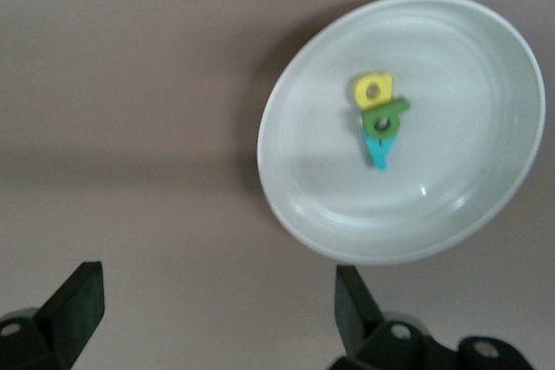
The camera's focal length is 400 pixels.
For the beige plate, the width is 19.9 cm.
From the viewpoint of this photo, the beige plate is 30.3 cm away.
